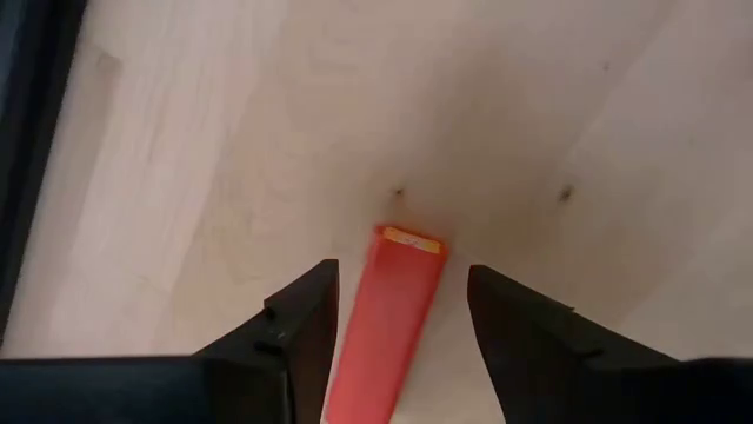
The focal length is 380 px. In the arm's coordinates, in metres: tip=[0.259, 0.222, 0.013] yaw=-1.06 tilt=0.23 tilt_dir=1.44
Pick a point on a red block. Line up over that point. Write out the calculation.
Red block: pixel (393, 317)
Where the gripper would land: (418, 268)
Gap right in the picture: about -0.008 m
Gap up in the picture: about -0.016 m
Picture right, in the arm's axes = (cos(yaw), sin(yaw)) = (cos(-1.06), sin(-1.06)) = (0.489, -0.872)
Picture up, in the arm's axes = (-sin(yaw), cos(yaw)) = (0.872, 0.489)
Move = gap right * picture right + gap up * picture up = -0.008 * (0.489, -0.872) + (-0.016) * (0.872, 0.489) = (-0.018, -0.001) m
Goal = tip + move = (0.259, 0.222) + (-0.018, -0.001) = (0.241, 0.221) m
Length of the move = sqrt((-0.018)^2 + (-0.001)^2) = 0.018 m
Lined up before the move (within 0.02 m)? 0.018 < 0.02, so yes
